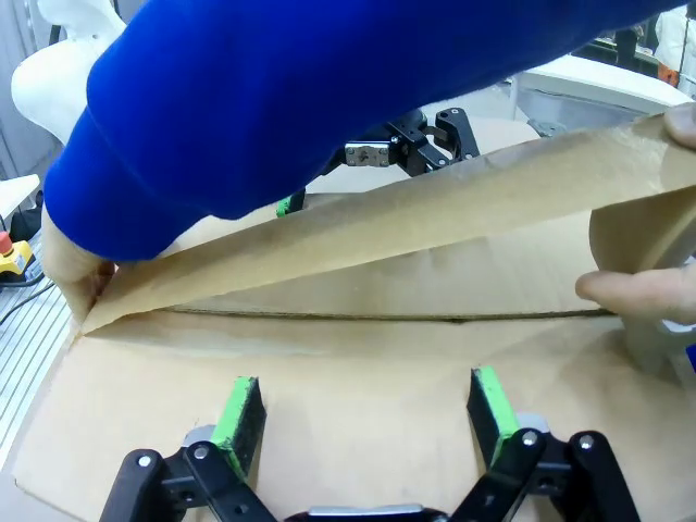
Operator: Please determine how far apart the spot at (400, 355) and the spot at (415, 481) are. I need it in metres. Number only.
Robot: 0.101
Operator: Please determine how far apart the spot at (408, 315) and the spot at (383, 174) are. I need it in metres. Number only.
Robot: 0.269
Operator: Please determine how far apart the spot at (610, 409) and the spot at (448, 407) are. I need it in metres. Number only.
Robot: 0.136
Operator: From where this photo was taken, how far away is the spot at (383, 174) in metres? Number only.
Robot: 0.531
